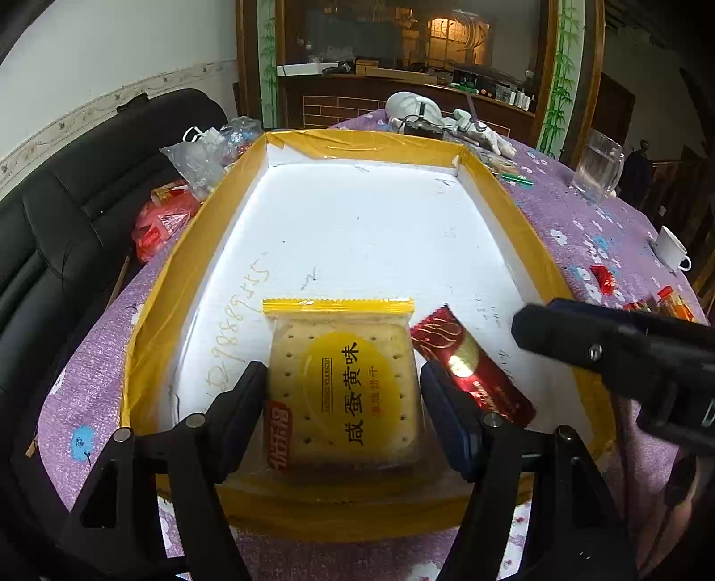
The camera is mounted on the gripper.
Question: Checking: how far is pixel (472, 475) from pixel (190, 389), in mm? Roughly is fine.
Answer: 136 millimeters

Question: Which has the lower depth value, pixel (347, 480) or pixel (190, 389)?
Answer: pixel (347, 480)

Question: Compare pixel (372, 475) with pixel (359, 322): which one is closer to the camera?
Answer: pixel (372, 475)

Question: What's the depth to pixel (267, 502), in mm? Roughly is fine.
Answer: 86 millimeters

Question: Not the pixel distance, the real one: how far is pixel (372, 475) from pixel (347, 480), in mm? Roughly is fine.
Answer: 10 millimeters

